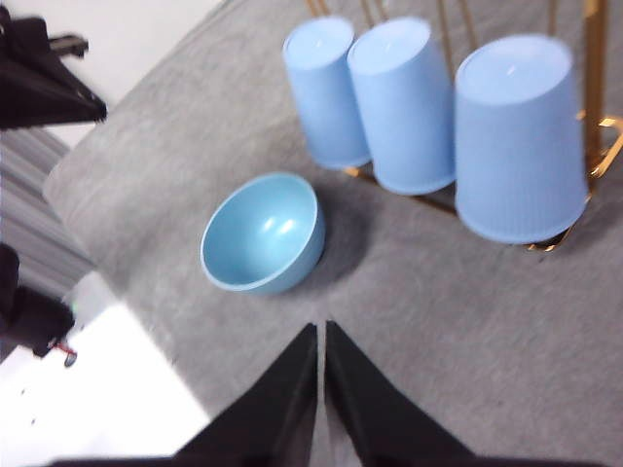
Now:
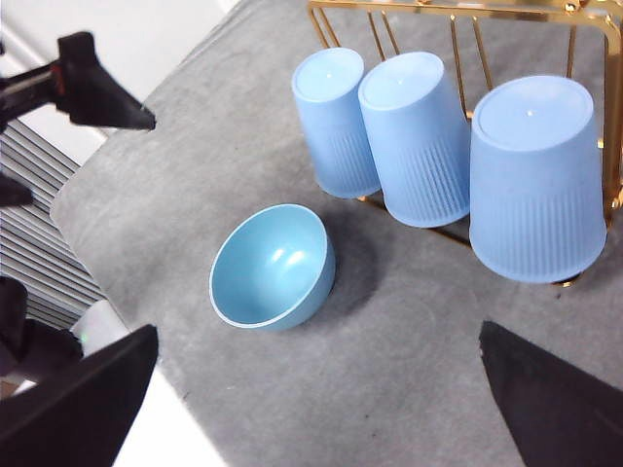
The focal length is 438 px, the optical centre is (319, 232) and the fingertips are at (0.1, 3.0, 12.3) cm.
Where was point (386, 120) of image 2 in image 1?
[375, 83]
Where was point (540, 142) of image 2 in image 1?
[520, 95]
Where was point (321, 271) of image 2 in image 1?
[311, 235]
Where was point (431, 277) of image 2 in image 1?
[418, 245]
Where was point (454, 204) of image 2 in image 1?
[440, 171]
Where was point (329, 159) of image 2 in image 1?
[320, 127]
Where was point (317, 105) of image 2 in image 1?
[308, 73]
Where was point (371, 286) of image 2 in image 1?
[359, 254]
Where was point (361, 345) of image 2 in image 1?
[349, 309]
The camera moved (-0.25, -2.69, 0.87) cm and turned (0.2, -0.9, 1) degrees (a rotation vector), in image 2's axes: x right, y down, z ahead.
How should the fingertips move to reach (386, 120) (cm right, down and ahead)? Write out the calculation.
In image 1: (375, 83)
Lens distortion: small
Without the rotation = (375, 83) rotated by (-0.2, 0.9, -1) degrees = (379, 83)
Disparity in y = 83 - 120 = -37 px
Pixels from centre = 83 - 232 = -149 px
Depth = (focal length × move down - pixels from centre × move ahead) / disparity = (438 × (-2.69) - (-149) × 0.87) / (-37) = (-1178.22 - (-129.63)) / (-37) = -1048.59 / (-37) = 28.3 cm
Right of the camera = (x - centre x) × depth / focal length = (386 - 319) × 28.3 / 438 = 4.3 cm
Down from the camera = (y - centre y) × depth / focal length = (120 - 232) × 28.3 / 438 = -7.2 cm
Offset = (right, down, depth) - fingertips = (4.3, -7.2, 28.3) - (0.1, 3.0, 12.3) = (4.2, -10.2, 16.0) cm
Would the fingertips close on that exact spot? no
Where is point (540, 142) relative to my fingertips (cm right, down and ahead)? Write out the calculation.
In image 1: (520, 95)
Lens distortion: small
Without the rotation = (520, 95) rotated by (-0.2, 0.9, -1) degrees = (526, 92)
Disparity in y = 92 - 142 = -50 px
Pixels from centre = 92 - 232 = -140 px
Depth = (focal length × move down - pixels from centre × move ahead) / disparity = (438 × (-2.69) - (-140) × 0.87) / (-50) = (-1178.22 - (-121.8)) / (-50) = -1056.42 / (-50) = 21.1 cm
Right of the camera = (x - centre x) × depth / focal length = (540 - 319) × 21.1 / 438 = 10.6 cm
Down from the camera = (y - centre y) × depth / focal length = (142 - 232) × 21.1 / 438 = -4.3 cm
Offset = (right, down, depth) - fingertips = (10.6, -4.3, 21.1) - (0.1, 3.0, 12.3) = (10.5, -7.3, 8.8) cm
Would the fingertips close on that exact spot? no
